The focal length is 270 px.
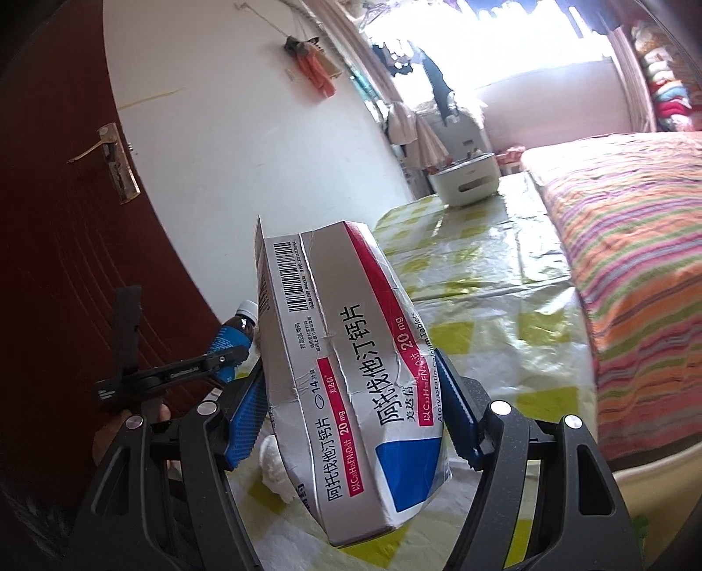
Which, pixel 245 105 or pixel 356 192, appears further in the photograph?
pixel 356 192

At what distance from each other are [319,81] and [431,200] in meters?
0.82

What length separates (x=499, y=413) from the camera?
66 millimetres

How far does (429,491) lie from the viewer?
0.07 m

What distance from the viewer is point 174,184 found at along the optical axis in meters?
0.57

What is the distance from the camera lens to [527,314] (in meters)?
0.26

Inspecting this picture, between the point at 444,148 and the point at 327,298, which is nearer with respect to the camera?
the point at 327,298

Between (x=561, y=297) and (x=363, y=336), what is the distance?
0.28 m

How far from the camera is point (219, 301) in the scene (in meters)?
0.65

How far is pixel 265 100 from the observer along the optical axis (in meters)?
0.82

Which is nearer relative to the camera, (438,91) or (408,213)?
(408,213)

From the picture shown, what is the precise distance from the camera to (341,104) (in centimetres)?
120.4

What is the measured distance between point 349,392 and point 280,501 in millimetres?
205

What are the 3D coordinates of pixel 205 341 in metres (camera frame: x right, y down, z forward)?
(-0.291, 0.106, 0.467)

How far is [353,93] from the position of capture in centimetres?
132.3

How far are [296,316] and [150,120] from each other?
82.7cm

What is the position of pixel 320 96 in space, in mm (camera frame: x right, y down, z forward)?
(-163, -935, 1076)

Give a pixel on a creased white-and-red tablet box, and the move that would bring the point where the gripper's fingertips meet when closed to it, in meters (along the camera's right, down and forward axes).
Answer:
[351, 365], offset (-0.002, -0.010, -0.039)
